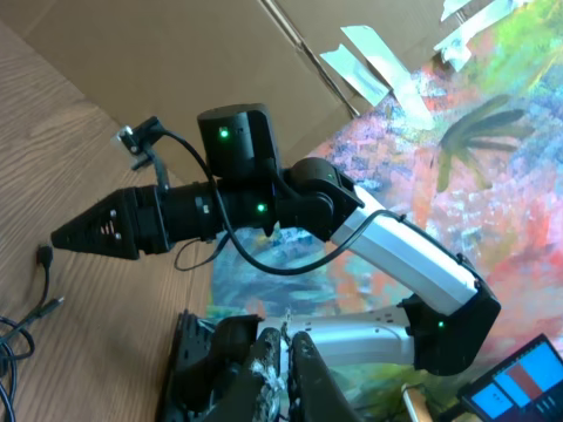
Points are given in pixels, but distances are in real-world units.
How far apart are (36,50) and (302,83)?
0.57 m

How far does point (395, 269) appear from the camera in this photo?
1.371ft

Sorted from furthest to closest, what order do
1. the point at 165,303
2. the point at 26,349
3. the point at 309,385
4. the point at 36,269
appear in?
the point at 165,303 → the point at 36,269 → the point at 26,349 → the point at 309,385

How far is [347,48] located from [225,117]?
59.0 centimetres

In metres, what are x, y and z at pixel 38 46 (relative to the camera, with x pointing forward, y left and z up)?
(0.802, 0.509, 0.345)

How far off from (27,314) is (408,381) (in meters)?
1.43

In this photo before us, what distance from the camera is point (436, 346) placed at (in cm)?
44.8

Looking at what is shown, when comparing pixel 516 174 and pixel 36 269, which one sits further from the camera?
pixel 516 174

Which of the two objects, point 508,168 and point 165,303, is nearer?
point 165,303

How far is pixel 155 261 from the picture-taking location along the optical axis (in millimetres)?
705

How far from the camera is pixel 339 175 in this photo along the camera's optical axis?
416mm

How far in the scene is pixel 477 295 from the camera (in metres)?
0.42

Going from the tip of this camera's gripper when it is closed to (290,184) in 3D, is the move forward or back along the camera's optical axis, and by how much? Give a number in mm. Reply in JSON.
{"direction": "forward", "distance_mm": 294}

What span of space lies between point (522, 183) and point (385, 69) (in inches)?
21.25

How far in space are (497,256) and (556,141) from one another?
0.39 meters

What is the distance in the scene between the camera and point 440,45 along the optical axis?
843 mm

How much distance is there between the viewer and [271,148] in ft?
1.22

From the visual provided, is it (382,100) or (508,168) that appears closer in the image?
(382,100)

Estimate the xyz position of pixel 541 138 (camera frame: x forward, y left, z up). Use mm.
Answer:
(984, -687, 191)

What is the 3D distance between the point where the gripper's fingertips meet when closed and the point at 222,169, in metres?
0.29

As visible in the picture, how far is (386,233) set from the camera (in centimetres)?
39.8

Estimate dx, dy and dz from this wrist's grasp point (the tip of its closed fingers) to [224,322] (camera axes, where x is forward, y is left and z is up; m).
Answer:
(0.422, 0.078, -0.118)

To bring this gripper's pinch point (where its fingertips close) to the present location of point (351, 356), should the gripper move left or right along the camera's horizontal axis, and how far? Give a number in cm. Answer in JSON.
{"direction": "right", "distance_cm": 8.5}

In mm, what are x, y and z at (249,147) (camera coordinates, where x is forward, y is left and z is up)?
(365, 31, 61)

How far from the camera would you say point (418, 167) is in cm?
101.3

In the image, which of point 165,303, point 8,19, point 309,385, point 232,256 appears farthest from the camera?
point 232,256

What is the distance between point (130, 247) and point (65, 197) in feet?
1.12
